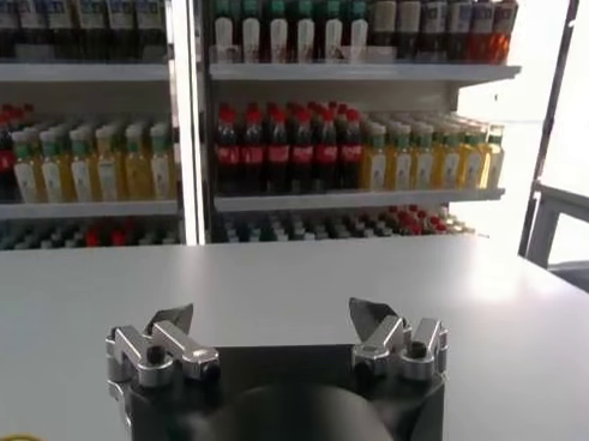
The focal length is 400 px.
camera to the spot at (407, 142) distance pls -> I'd estimate 117 centimeters.
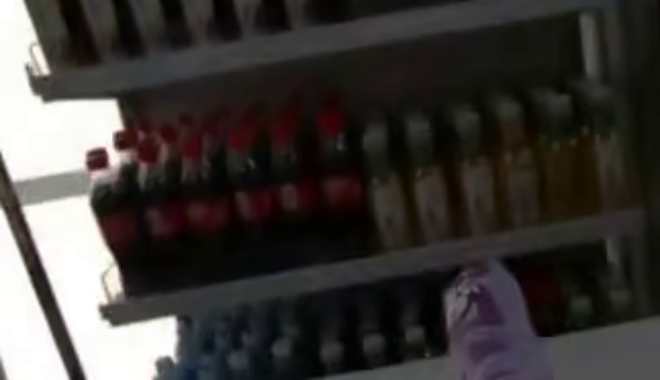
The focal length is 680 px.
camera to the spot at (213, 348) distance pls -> I'd estimate 130 centimeters.
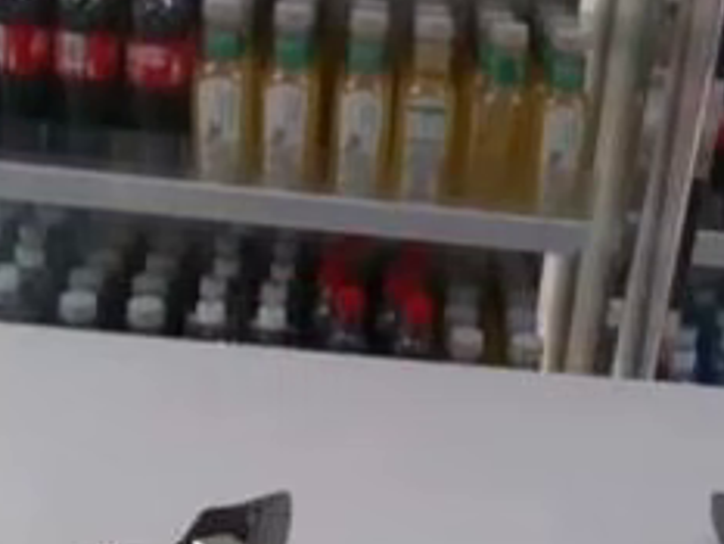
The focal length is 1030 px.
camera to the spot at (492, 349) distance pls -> I'd estimate 121 centimeters.
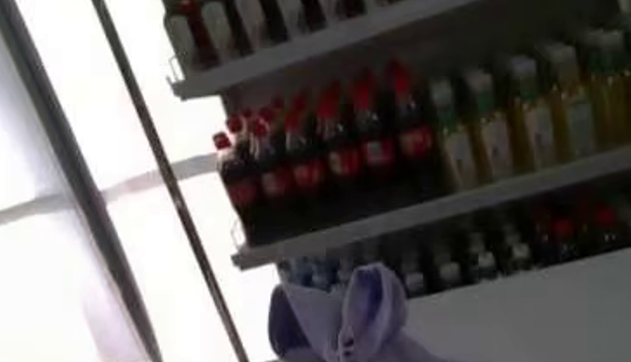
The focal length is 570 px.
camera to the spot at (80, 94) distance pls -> I'd estimate 187 centimeters.
